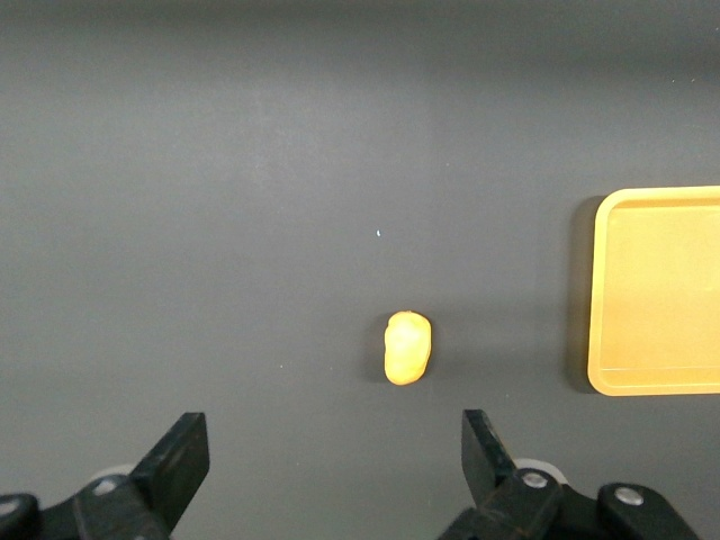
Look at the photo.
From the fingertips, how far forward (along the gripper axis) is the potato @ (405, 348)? To be level with the potato @ (405, 348), the gripper must still advance 0.361 m.
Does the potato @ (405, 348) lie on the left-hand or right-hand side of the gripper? To reach the potato @ (405, 348), the hand has to go right.
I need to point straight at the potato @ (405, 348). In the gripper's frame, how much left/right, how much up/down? In the tool frame, pointing the fingers straight at the potato @ (405, 348) calls for a shift of 0.060 m right and 0.058 m down.
